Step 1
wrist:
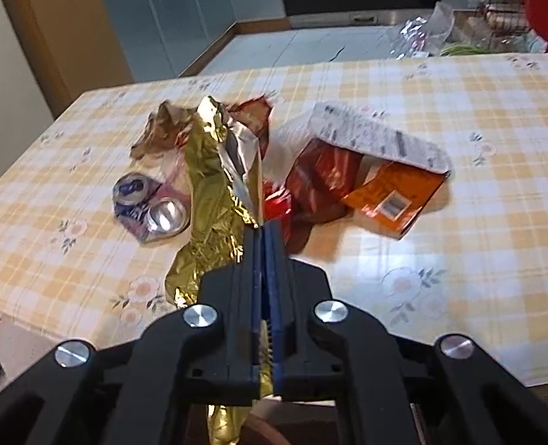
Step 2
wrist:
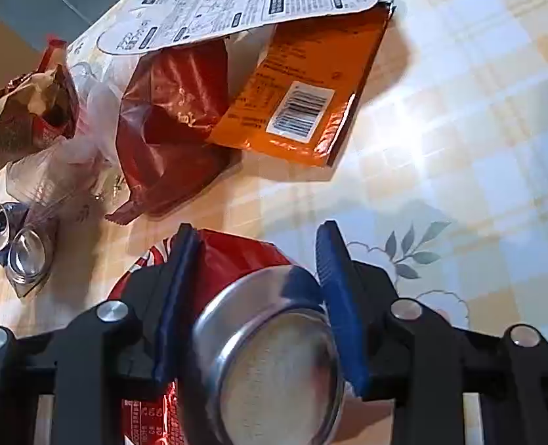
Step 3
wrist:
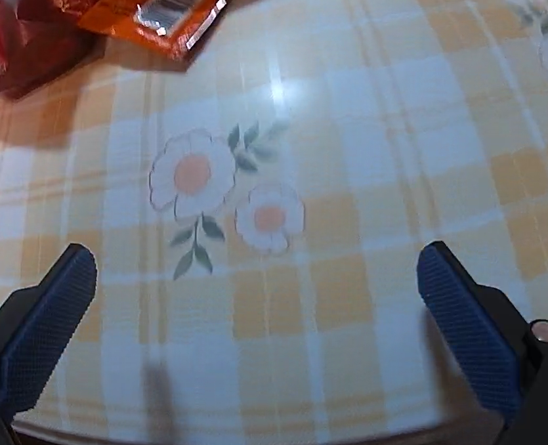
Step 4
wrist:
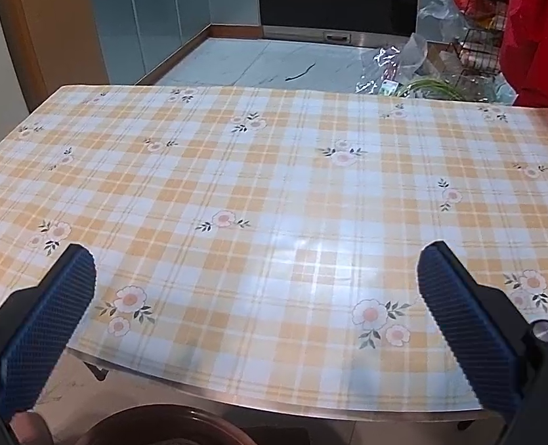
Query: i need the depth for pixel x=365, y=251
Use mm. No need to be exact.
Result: Around 486 millimetres
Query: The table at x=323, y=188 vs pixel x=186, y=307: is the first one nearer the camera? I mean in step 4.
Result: Nope
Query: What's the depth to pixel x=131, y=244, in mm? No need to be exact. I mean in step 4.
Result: Around 505 millimetres
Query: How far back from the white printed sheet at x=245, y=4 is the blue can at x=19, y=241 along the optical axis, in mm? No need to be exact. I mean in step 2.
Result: Around 95 millimetres
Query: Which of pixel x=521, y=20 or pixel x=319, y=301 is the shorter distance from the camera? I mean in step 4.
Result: Pixel x=319, y=301
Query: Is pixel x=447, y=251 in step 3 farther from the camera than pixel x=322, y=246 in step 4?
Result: Nope
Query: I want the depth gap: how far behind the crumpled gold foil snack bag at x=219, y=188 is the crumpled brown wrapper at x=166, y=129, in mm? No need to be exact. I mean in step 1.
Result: Around 314 millimetres
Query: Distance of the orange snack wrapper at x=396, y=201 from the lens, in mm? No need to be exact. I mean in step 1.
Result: Around 427 millimetres
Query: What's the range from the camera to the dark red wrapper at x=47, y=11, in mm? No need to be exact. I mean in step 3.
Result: Around 180 millimetres
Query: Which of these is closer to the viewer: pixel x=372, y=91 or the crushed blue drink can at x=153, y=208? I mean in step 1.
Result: The crushed blue drink can at x=153, y=208
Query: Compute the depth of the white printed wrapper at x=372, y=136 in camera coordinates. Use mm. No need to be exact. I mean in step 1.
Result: Around 454 millimetres
